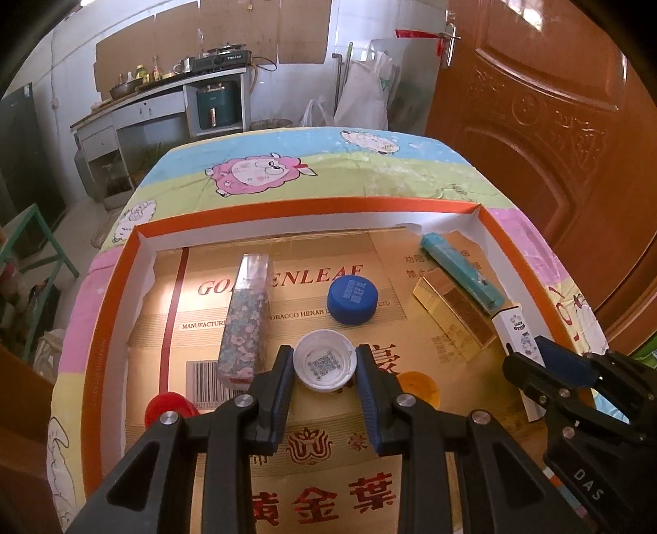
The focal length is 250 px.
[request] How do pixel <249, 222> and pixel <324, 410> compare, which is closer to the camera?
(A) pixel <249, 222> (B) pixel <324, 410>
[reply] B
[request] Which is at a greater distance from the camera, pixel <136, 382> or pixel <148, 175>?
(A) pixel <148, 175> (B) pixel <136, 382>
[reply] A
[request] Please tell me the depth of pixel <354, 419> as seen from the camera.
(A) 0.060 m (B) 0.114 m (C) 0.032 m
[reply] B
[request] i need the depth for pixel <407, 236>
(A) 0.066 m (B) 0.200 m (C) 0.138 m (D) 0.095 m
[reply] B
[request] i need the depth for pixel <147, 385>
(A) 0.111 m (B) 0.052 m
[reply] A
